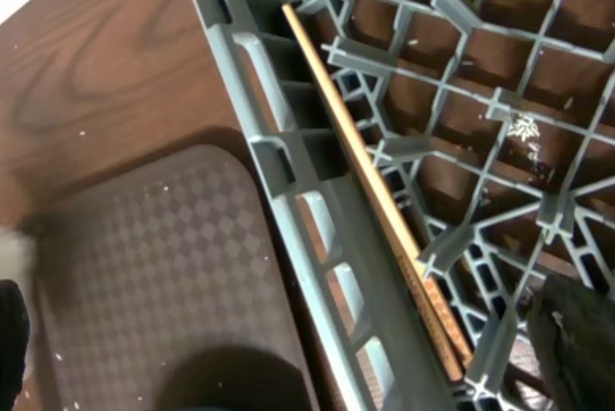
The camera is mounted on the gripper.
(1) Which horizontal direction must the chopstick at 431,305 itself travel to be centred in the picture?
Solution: left
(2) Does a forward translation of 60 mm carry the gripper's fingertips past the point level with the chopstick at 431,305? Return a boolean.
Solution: false
